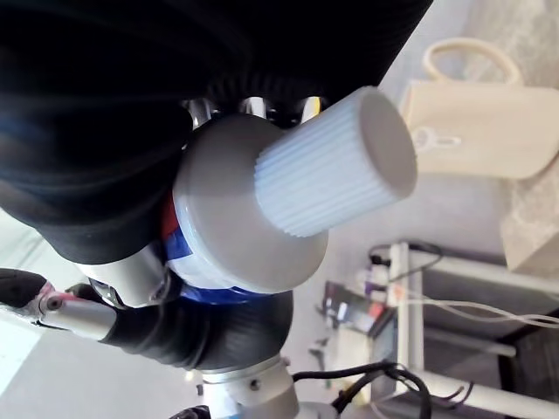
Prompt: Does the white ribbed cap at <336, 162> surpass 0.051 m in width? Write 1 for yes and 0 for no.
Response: 0

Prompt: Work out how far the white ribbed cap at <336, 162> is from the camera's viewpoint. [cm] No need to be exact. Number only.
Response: 7

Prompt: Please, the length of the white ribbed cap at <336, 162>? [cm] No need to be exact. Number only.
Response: 5

